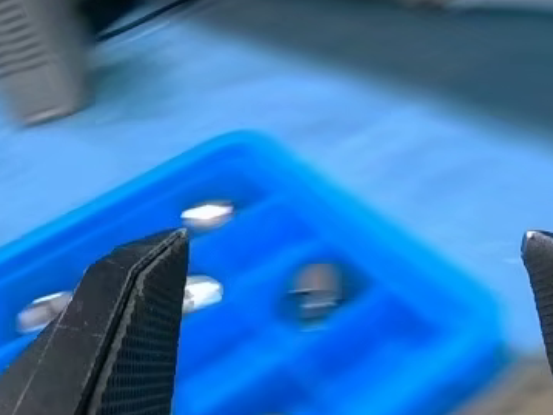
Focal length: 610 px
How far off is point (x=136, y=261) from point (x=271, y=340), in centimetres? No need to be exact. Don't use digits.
Twenty centimetres.

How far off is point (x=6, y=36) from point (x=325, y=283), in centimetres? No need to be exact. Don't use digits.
Forty-five centimetres.

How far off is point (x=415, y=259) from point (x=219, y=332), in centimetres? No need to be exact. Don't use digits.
Ten centimetres.

